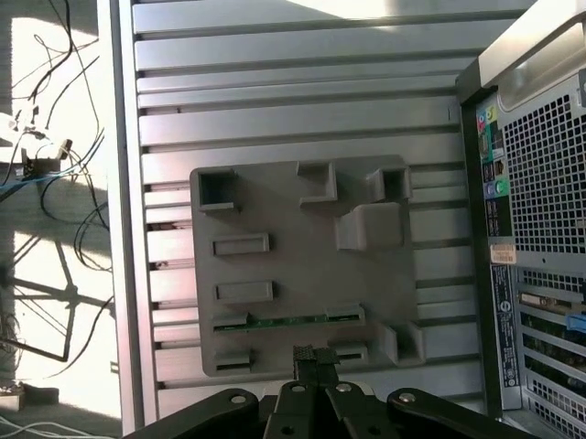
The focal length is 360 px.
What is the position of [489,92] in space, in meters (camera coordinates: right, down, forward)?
(0.181, -0.121, 0.328)

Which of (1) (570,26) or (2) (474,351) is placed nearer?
(1) (570,26)

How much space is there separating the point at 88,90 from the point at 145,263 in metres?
1.11

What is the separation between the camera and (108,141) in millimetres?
368

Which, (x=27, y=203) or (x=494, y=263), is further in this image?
(x=27, y=203)

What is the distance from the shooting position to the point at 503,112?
31.5 centimetres

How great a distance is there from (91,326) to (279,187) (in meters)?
1.10

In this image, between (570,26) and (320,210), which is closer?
(570,26)

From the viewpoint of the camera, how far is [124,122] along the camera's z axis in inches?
14.67

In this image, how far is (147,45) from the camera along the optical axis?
37.2 cm

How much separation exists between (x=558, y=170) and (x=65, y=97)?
138.9cm

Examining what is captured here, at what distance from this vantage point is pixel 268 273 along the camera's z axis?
357mm

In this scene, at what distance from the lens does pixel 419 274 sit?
369mm

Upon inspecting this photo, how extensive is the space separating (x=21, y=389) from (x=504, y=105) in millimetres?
1487

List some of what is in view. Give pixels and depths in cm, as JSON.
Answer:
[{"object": "grey holder plate", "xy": [303, 269], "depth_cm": 35.9}, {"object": "slatted metal table", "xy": [294, 101], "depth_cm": 37.5}]

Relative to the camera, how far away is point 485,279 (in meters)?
0.35

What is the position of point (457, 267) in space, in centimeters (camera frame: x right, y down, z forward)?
(17.0, 4.4, 37.0)

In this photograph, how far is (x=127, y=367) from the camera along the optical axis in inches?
14.08
